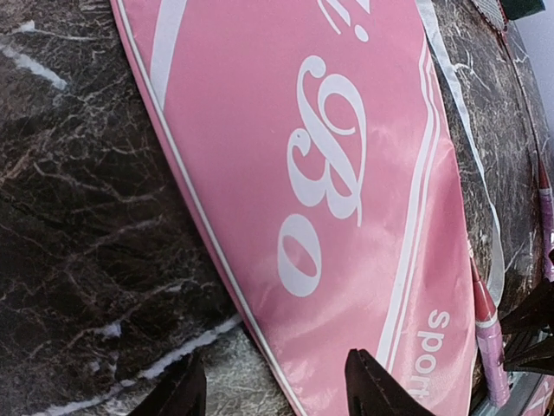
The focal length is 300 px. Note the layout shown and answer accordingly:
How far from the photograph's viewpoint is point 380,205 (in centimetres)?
14.7

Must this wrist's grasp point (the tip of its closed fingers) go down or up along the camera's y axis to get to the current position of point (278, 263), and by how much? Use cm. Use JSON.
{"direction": "up", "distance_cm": 3.2}

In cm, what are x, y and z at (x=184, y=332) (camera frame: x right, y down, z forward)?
(-3.6, 5.2, 11.4)

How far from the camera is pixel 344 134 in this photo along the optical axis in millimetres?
139

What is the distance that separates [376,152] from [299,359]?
11.0 cm

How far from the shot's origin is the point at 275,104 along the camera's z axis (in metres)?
0.125

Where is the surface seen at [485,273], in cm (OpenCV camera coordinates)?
(20.3, 6.0, 22.5)

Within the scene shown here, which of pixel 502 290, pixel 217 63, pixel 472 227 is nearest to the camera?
pixel 217 63

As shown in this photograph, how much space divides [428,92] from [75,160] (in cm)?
19.5

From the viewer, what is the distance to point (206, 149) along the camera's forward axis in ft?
0.375

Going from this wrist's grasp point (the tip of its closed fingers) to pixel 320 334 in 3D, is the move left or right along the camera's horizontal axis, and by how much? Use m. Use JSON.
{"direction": "right", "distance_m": 0.021}

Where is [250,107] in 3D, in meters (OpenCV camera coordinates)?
(-0.008, -0.043, 0.121)

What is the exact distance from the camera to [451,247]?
0.536 ft

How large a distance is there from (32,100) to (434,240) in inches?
8.75

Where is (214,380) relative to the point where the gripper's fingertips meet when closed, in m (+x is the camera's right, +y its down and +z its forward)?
(-0.028, 0.023, 0.026)

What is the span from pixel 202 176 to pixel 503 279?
315 millimetres

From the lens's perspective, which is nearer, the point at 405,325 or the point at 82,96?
the point at 82,96

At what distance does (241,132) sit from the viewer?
0.119 metres

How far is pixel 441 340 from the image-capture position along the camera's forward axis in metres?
0.162

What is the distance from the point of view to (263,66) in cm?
12.3

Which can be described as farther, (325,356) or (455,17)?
(455,17)

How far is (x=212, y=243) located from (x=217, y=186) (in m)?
0.022

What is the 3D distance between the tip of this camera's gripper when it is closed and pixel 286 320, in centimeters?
3.2

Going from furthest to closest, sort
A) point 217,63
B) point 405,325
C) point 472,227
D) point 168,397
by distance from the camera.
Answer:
1. point 472,227
2. point 405,325
3. point 217,63
4. point 168,397

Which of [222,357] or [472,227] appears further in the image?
[472,227]

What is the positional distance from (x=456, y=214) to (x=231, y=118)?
0.486 ft

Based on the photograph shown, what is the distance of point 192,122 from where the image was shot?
112 mm
